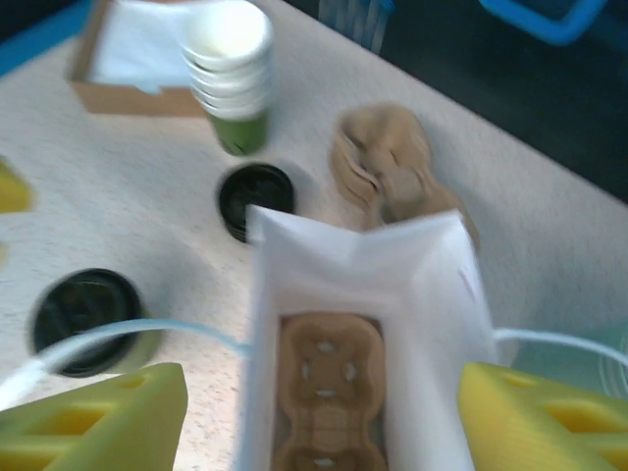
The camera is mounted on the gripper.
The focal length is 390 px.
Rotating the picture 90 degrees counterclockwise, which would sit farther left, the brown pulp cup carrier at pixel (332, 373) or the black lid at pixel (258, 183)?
The black lid
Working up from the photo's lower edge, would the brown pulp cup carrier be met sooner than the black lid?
Yes
